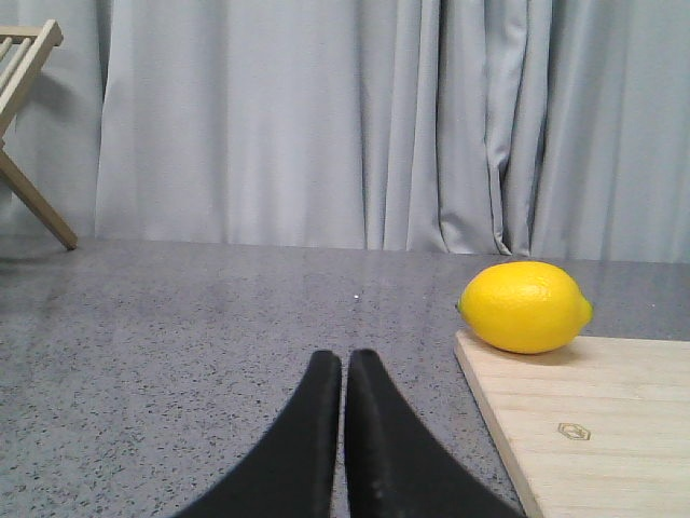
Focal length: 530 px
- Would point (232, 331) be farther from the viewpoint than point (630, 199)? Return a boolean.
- False
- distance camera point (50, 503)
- 0.251 m.
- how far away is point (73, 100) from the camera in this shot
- 0.693 m.
